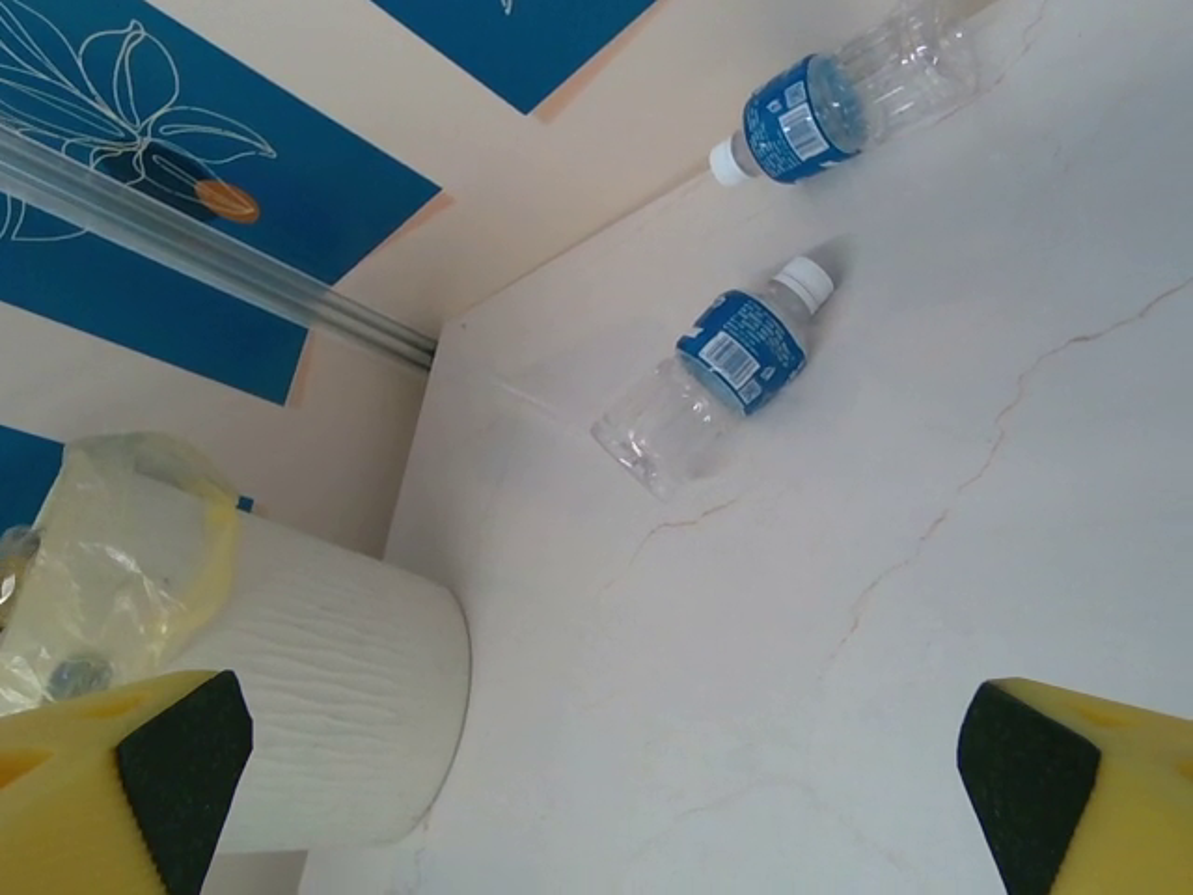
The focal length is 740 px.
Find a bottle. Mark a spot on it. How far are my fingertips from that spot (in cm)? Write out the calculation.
Where the fingertips would meet: pixel (603, 709), depth ≈ 9.4 cm
Bottle: pixel (742, 349), depth ≈ 39.5 cm
Forward = object depth − fingertip depth = 39.5 − 9.4 = 30.1 cm
Right of the fingertips ≈ 8.0 cm
Down from the fingertips ≈ -8.6 cm
Distance = √(forward² + right² + down²) = √(30.1² + 8.0² + (-8.6)²) = 32.3 cm
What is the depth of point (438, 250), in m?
0.730
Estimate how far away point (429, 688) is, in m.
0.535
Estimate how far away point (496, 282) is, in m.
0.768
